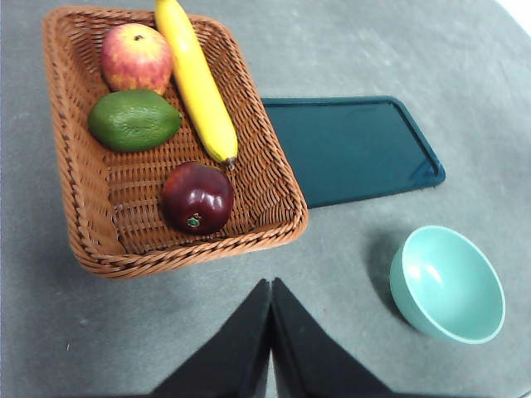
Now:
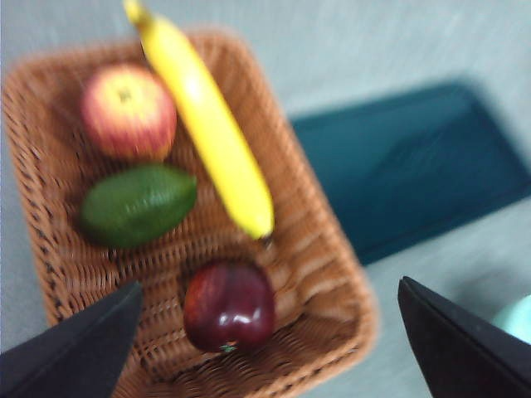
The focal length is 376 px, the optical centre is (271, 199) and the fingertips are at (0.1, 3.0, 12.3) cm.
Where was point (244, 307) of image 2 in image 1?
[210, 190]
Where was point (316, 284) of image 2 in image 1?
[266, 201]
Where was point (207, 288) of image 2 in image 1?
[184, 170]
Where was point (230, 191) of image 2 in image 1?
[206, 124]
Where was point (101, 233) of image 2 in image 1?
[104, 128]
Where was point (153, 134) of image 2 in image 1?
[154, 71]
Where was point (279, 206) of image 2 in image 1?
[242, 147]
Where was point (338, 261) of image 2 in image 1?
[283, 178]
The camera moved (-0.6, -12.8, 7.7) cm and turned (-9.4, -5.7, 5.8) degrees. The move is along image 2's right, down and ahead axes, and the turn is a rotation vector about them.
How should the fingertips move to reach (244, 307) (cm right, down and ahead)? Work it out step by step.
Match in image 1: (210, 190)
Lens distortion: small
Without the rotation = (210, 190) rotated by (9.4, 5.7, -5.8) degrees = (244, 132)
Parallax in y = 132 - 307 = -175 px
Pixels from centre = 132 - 199 = -67 px
Depth = (focal length × move down - pixels from centre × move ahead) / parallax = (376 × (-12.8) - (-67) × 7.7) / (-175) = (-4812.8 - (-515.9)) / (-175) = -4296.9 / (-175) = 24.6 cm
Right of the camera = (x - centre x) × depth / focal length = (244 - 271) × 24.6 / 376 = -1.8 cm
Down from the camera = (y - centre y) × depth / focal length = (307 - 199) × 24.6 / 376 = 7.1 cm
From the fingertips = (right, down, depth) - fingertips = (-1.8, 7.1, 24.6) - (0.1, 3.0, 12.3) = (-1.9, 4.1, 12.3) cm
Would closing now pinch that exact spot? no
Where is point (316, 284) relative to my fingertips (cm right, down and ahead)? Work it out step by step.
Match in image 1: (266, 201)
Lens distortion: small
Without the rotation = (266, 201) rotated by (9.4, 5.7, -5.8) degrees = (301, 137)
Parallax in y = 137 - 284 = -147 px
Pixels from centre = 137 - 199 = -62 px
Depth = (focal length × move down - pixels from centre × move ahead) / parallax = (376 × (-12.8) - (-62) × 7.7) / (-147) = (-4812.8 - (-477.4)) / (-147) = -4335.4 / (-147) = 29.5 cm
Right of the camera = (x - centre x) × depth / focal length = (316 - 271) × 29.5 / 376 = 3.5 cm
Down from the camera = (y - centre y) × depth / focal length = (284 - 199) × 29.5 / 376 = 6.7 cm
From the fingertips = (right, down, depth) - fingertips = (3.5, 6.7, 29.5) - (0.1, 3.0, 12.3) = (3.4, 3.7, 17.2) cm
Would closing now pinch that exact spot? no
